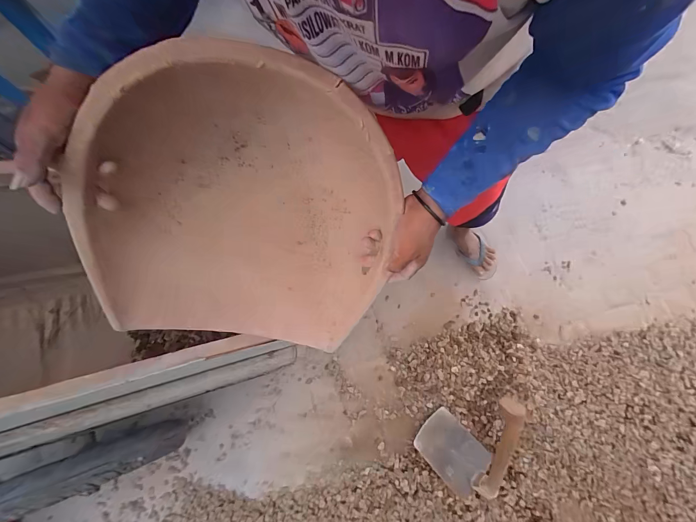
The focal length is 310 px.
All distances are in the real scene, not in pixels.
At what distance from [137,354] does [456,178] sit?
1149 mm

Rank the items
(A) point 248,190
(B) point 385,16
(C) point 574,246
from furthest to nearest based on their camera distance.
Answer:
(C) point 574,246, (A) point 248,190, (B) point 385,16

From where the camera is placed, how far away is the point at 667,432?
2.940ft

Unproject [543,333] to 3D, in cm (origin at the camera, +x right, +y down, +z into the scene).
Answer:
(76.4, 28.1, 120.6)

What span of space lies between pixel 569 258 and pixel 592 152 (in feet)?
1.998

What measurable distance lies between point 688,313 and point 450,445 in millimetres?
1097

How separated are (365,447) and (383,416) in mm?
128

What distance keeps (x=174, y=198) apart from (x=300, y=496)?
1.134m

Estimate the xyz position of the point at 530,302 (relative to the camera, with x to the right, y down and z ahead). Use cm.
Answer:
(73.8, 16.7, 125.3)

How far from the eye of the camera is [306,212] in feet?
1.791

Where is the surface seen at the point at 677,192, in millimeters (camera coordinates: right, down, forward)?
(1501, -314, 1409)

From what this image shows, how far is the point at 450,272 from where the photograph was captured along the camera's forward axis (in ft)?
4.246

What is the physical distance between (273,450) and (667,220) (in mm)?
1922

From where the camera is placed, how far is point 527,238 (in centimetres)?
134.4

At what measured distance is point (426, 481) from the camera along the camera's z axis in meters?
1.038

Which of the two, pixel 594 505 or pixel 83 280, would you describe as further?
pixel 83 280

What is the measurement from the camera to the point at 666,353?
43.80 inches

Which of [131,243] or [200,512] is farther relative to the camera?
[200,512]

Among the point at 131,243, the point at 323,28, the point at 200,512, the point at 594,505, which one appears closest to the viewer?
the point at 323,28

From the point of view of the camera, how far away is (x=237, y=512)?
3.580ft

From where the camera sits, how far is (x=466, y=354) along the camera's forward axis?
114.8 cm

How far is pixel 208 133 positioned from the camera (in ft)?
1.541
